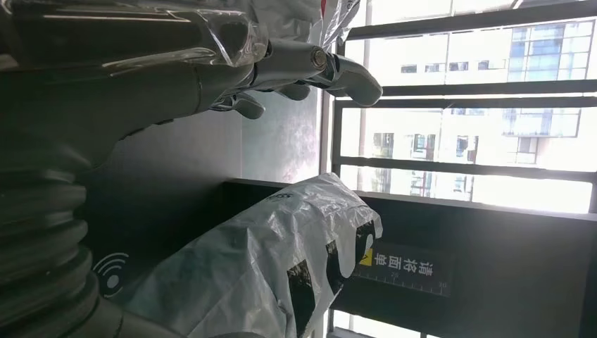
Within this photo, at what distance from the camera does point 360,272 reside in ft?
1.012

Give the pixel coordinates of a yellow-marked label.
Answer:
[402, 270]

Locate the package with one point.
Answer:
(281, 261)
